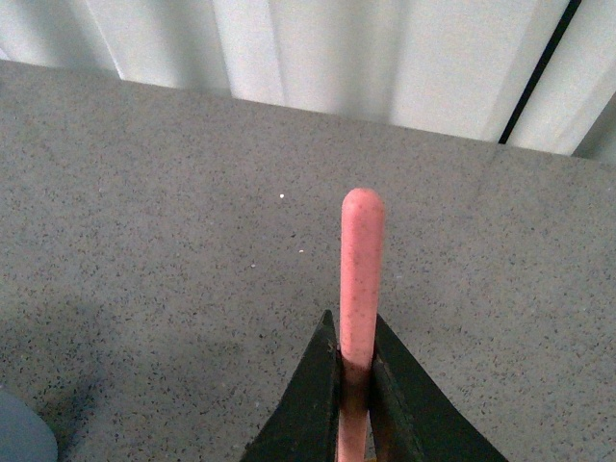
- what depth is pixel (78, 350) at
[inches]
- Depth: 10.6 in.
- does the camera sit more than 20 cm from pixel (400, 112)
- Yes
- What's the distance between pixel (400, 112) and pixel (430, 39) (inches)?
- Close to 3.3 in.
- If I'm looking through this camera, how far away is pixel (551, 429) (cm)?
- 23.8 cm, roughly.
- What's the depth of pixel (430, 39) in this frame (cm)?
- About 33.8 cm.
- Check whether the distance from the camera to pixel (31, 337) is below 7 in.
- No
